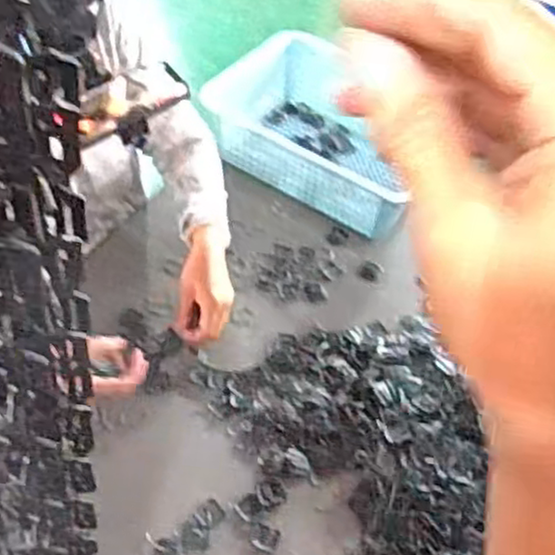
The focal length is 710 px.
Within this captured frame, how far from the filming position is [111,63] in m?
0.97

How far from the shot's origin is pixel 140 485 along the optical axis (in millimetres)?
814

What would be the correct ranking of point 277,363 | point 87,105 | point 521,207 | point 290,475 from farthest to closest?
point 277,363
point 290,475
point 87,105
point 521,207

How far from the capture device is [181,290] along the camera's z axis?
3.059ft

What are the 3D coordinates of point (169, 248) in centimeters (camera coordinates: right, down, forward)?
(-16.7, -4.2, 107.6)

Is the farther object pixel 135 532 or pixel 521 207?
pixel 135 532

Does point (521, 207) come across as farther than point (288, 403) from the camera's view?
No

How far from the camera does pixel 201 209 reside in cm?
97.4

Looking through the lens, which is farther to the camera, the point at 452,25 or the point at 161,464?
the point at 161,464

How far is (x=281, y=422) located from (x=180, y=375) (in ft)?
0.48

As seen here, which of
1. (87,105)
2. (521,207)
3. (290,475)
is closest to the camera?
(521,207)

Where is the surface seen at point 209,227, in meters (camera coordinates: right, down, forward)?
(-0.093, -0.065, 0.955)

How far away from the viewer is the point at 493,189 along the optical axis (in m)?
0.18

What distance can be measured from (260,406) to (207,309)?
144 millimetres

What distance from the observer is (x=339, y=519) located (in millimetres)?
821

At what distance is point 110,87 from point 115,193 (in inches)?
11.08

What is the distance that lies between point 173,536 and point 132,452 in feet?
0.39

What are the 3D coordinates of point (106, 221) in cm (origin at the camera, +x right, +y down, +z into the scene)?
(-25.7, -8.1, 105.0)

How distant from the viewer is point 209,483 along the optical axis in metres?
0.83

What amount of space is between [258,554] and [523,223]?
0.70 meters

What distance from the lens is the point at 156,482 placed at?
2.688 feet

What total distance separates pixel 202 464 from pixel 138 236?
40.0cm

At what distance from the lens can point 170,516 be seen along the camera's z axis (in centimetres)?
79.4
